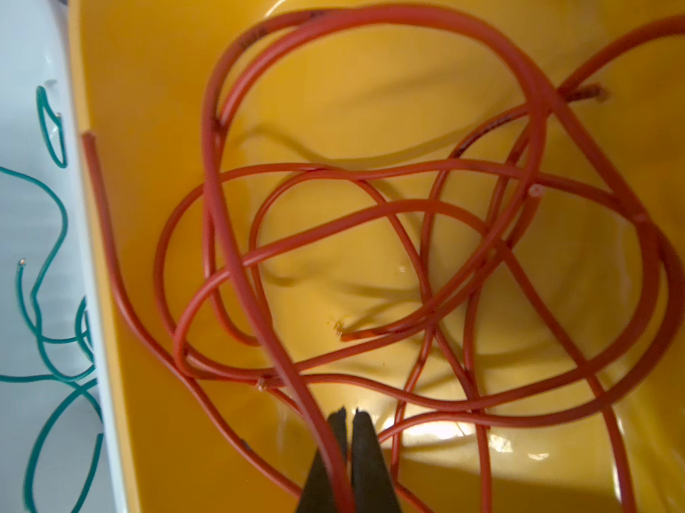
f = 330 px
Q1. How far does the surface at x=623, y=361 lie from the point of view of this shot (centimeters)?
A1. ~9.9 cm

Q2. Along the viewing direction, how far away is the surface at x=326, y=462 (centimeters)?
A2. ~6.4 cm

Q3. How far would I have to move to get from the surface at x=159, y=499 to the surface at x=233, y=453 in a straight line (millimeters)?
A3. ~30 mm

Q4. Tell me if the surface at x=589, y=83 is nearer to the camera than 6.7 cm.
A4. no

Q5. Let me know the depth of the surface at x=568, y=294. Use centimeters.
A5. ~10.5 cm

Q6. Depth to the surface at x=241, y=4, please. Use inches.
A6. ~5.0 in

